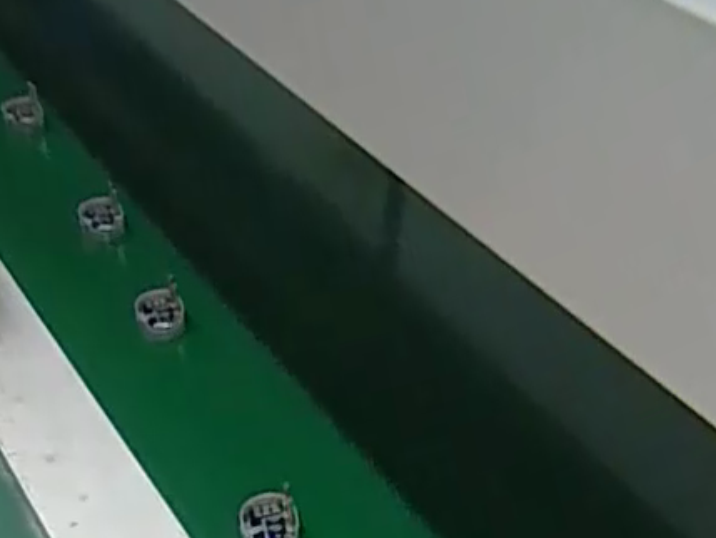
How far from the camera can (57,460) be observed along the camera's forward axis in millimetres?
448

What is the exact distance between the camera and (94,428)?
46.4 centimetres

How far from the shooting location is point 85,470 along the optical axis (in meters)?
0.443

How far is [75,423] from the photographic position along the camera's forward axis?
467 millimetres

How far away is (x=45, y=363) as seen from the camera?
50.7 centimetres

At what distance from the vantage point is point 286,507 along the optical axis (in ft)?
1.402

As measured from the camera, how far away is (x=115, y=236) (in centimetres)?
61.9

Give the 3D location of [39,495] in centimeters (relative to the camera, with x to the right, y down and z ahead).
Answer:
(-14.1, 10.1, 43.1)

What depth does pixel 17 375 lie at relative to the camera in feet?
1.646

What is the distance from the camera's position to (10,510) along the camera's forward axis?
1.414 ft

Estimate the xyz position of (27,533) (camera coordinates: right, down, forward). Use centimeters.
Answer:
(-14.4, 11.6, 42.3)
